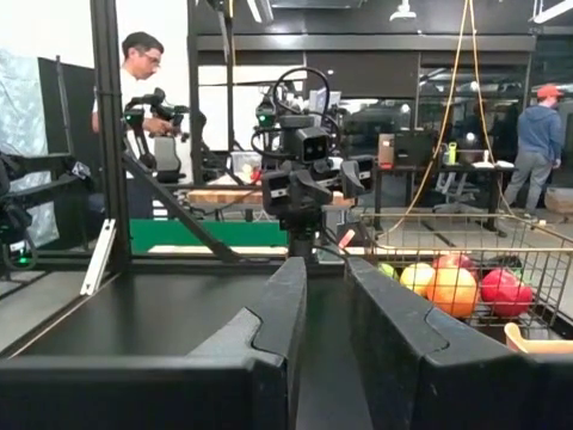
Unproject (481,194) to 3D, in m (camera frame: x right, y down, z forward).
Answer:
(2.115, -0.227, 4.132)

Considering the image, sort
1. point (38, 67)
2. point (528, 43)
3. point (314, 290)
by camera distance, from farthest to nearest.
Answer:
point (528, 43) > point (38, 67) > point (314, 290)

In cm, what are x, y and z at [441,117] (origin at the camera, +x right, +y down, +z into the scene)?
(175.5, -110.3, 433.4)

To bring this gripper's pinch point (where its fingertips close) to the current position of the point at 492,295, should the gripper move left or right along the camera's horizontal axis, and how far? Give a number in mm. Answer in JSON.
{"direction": "right", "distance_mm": 286}

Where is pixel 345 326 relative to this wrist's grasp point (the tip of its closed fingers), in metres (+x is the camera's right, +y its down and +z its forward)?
(0.071, 0.139, 0.437)

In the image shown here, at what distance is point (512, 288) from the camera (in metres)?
0.55

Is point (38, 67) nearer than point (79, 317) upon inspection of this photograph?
No

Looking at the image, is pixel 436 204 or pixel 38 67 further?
pixel 436 204

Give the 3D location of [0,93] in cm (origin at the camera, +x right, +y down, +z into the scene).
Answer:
(-216.7, -92.0, 296.0)

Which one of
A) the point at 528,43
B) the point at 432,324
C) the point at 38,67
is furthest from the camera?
the point at 528,43

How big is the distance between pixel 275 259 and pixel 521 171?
3.97 metres

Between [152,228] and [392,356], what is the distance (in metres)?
1.69

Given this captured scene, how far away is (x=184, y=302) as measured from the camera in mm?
632

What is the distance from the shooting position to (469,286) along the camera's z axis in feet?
1.77

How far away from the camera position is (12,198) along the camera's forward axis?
0.77 m

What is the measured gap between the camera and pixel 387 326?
0.07 meters

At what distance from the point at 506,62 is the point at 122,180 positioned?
15.686 feet

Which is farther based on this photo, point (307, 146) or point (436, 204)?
point (436, 204)

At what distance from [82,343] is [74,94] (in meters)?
3.73

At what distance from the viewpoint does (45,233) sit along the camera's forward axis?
3.36m

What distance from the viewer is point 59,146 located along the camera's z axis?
3569 mm

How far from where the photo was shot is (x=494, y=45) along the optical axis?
4.23 meters

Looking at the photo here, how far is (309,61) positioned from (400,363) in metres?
4.66

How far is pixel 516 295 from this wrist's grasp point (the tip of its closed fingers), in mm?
542

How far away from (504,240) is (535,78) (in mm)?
2017

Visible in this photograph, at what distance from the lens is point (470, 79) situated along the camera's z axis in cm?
429.4

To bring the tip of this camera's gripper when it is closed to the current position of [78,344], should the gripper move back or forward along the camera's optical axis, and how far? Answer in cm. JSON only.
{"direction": "forward", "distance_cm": 39.3}
